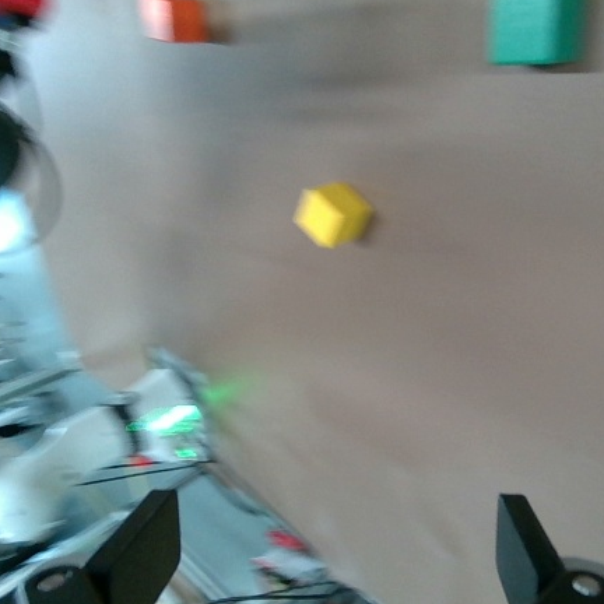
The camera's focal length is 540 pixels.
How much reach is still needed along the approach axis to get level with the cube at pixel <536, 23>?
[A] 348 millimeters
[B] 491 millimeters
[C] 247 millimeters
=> C
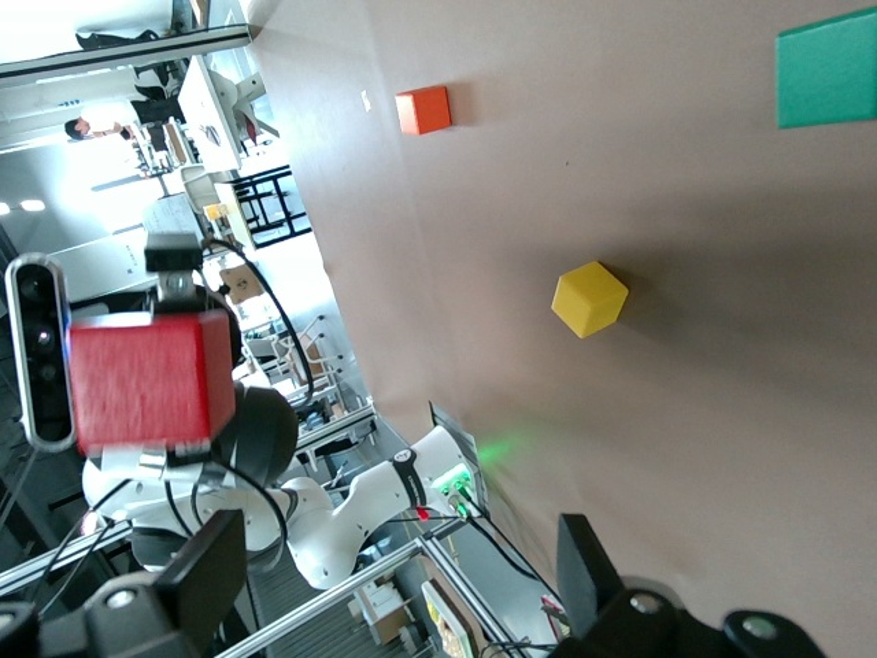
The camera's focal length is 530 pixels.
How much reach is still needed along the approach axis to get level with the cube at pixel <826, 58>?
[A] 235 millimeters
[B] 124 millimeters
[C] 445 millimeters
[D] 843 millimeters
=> B
